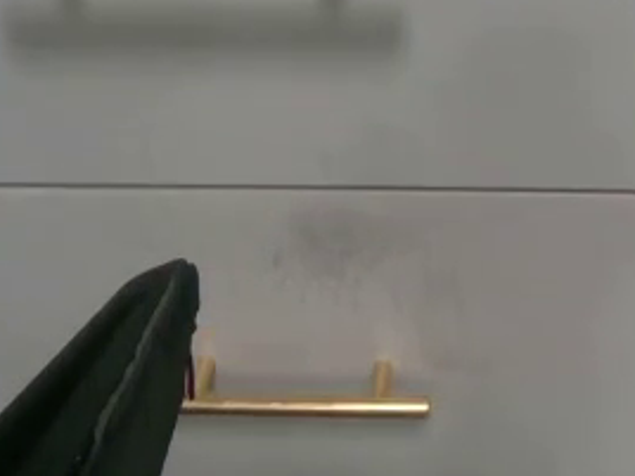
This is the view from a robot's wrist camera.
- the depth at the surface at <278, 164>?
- about 29.5 centimeters
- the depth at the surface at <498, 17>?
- about 24.5 centimeters
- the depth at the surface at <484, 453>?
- about 39.3 centimeters
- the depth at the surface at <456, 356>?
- about 34.7 centimeters
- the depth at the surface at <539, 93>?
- about 25.9 centimeters
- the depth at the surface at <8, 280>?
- about 35.5 centimeters
